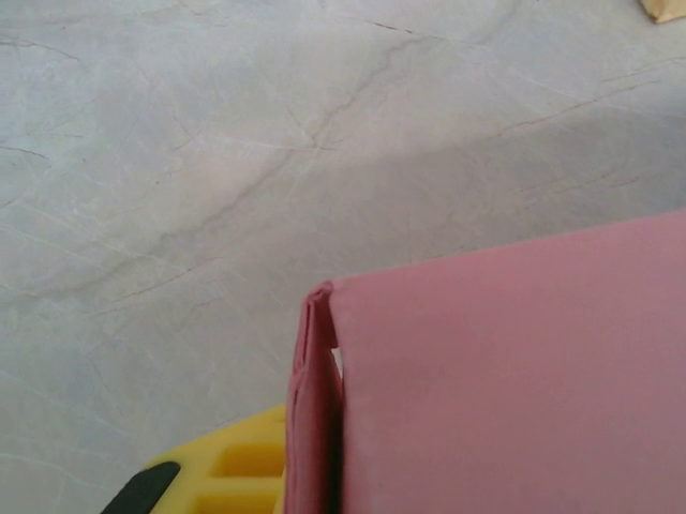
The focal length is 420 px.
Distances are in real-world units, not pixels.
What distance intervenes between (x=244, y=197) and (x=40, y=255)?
0.085 meters

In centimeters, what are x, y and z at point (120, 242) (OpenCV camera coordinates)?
(-8.5, -0.6, 16.5)

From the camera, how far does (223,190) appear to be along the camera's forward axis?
16.8 cm

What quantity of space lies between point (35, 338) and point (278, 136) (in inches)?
4.74

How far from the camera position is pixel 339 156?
16.8 centimetres

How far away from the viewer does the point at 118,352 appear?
0.491 feet

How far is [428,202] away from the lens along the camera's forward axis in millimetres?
157

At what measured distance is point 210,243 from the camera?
160mm

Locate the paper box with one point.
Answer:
[515,375]

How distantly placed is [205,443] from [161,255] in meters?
0.108

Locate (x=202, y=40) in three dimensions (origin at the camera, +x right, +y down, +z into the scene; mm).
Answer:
(-64, -103, 197)

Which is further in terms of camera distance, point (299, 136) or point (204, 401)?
point (299, 136)

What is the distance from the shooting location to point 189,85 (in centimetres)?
18.8

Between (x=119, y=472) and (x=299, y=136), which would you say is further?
(x=299, y=136)

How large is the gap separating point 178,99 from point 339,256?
0.345 feet

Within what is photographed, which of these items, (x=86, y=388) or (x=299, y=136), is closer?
(x=86, y=388)

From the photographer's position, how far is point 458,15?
18.6cm

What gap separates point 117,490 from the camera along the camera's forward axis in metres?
0.134
